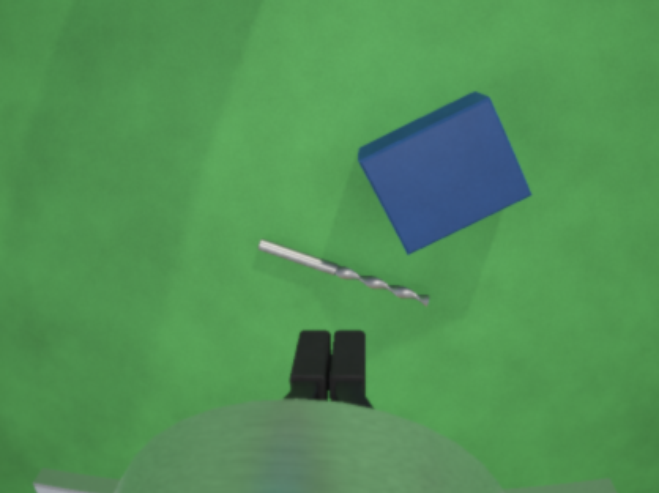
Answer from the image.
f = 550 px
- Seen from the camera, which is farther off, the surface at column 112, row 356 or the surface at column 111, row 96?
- the surface at column 112, row 356
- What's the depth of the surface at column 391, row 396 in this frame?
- 9.4 in
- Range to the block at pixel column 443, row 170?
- 6.9 in
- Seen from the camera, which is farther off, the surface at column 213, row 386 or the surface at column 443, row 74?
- the surface at column 213, row 386
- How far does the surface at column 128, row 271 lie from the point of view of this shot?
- 8.8 in
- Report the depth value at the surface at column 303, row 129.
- 7.8 in
